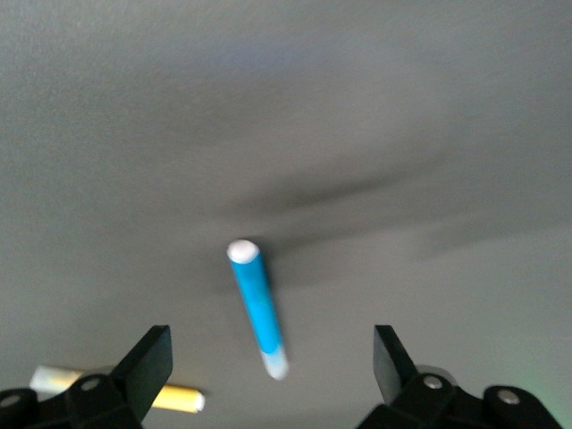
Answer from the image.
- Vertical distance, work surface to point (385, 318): 0.0 centimeters.
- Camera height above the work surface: 14.4 centimeters.
